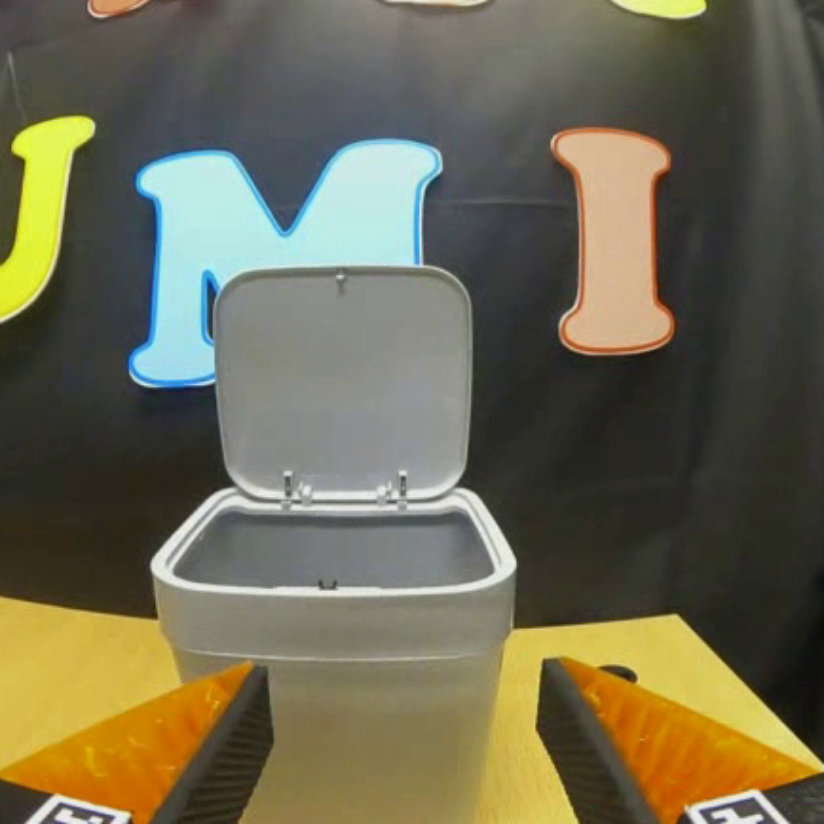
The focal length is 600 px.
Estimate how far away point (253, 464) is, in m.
0.452
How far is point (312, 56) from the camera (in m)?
0.604
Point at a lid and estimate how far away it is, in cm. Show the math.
Pixel: (342, 340)
Edges: (217, 383), (469, 383)
Span in the image = 469 - 217 = 252 px
Physical span ≈ 18.7 cm
Distance = focal length · physical span / span in the image = 600 · 18.7 / 252 = 44.5 cm
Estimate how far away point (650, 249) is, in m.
0.642
